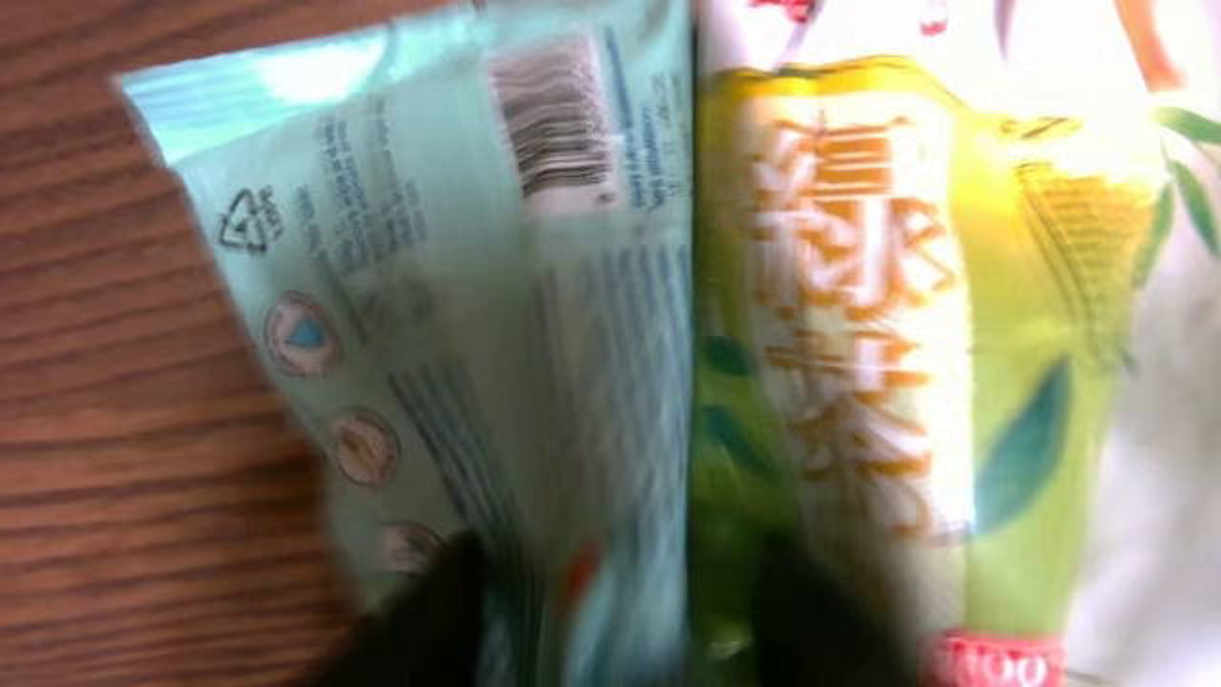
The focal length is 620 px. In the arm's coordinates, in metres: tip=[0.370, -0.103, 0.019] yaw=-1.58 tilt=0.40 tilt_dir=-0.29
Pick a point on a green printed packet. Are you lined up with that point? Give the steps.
Green printed packet: pixel (430, 163)
Where the gripper would land: (608, 565)
Gap right in the image ~ -0.028 m
Gap up in the image ~ 0.061 m
Image right, in the arm's axes = (cos(yaw), sin(yaw)) = (cos(-1.58), sin(-1.58)) = (-0.009, -1.000)
Image up, in the arm's axes = (-sin(yaw), cos(yaw)) = (1.000, -0.009)
Move = gap right * image right + gap up * image up = -0.028 * (-0.009, -1.000) + 0.061 * (1.000, -0.009) = (0.061, 0.027) m
Goal = tip + move = (0.370, -0.103) + (0.061, 0.027) = (0.431, -0.076) m
Length of the move = sqrt(0.061**2 + 0.027**2) = 0.067 m
Lined up (within 0.02 m)? 0.067 >= 0.02, so no
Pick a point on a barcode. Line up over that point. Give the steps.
Barcode: pixel (548, 92)
Where the gripper would land: (608, 565)
Gap right in the image ~ -0.010 m
Gap up in the image ~ 0.070 m
Image right, in the arm's axes = (cos(yaw), sin(yaw)) = (cos(-1.58), sin(-1.58)) = (-0.009, -1.000)
Image up, in the arm's axes = (-sin(yaw), cos(yaw)) = (1.000, -0.009)
Move = gap right * image right + gap up * image up = -0.010 * (-0.009, -1.000) + 0.070 * (1.000, -0.009) = (0.070, 0.009) m
Goal = tip + move = (0.370, -0.103) + (0.070, 0.009) = (0.440, -0.094) m
Length of the move = sqrt(0.070**2 + 0.009**2) = 0.071 m
Lined up to begin with (within 0.02 m)? 0.071 >= 0.02, so no
